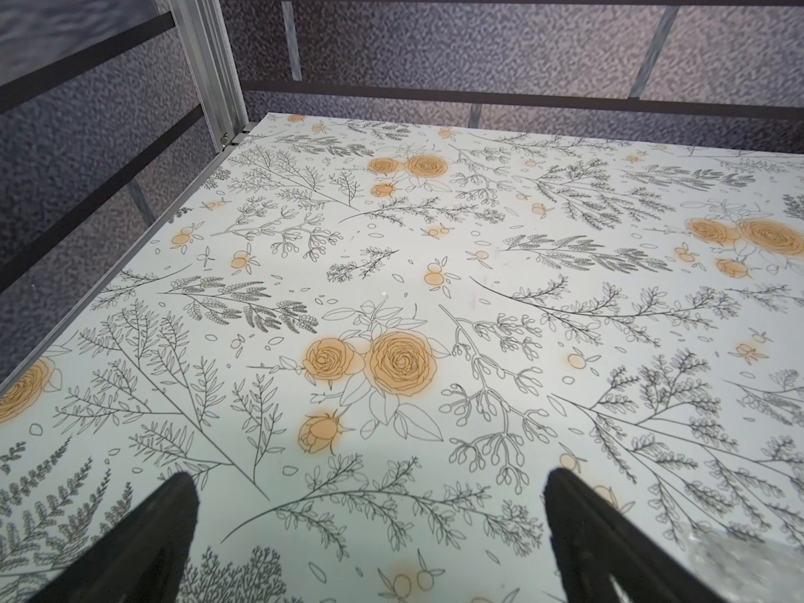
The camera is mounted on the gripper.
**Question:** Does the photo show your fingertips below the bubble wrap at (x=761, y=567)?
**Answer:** No

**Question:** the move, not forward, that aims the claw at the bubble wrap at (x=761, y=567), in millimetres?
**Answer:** Right: 151mm, then down: 66mm

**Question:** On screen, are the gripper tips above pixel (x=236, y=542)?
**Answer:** Yes

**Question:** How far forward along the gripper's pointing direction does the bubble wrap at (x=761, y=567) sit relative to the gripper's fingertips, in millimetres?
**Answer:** ~14mm

